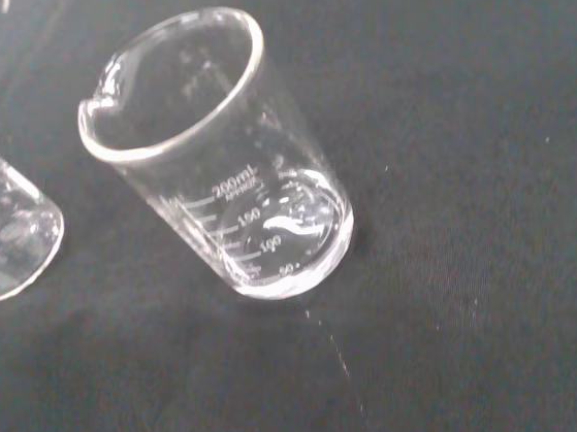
What's the distance from my viewpoint to the spot at pixel <57, 212>?
0.340 m
Distance of the spot at pixel <311, 125> from camera < 0.5 m? True or false?
True
the depth at the spot at pixel <213, 146>?
0.189 m
Estimate how far the spot at pixel <506, 7> lies from the spot at pixel <316, 165> in the physical scene.
0.142 m
I need to know: is the spot at pixel <150, 272> nearer the camera than the spot at pixel <574, 104> is? True or false?
False
The spot at pixel <316, 165> and the spot at pixel <506, 7>: which one is nearer to the camera?
The spot at pixel <316, 165>
distance from the spot at pixel <150, 272> to the spot at pixel <574, 104>?
0.197 m
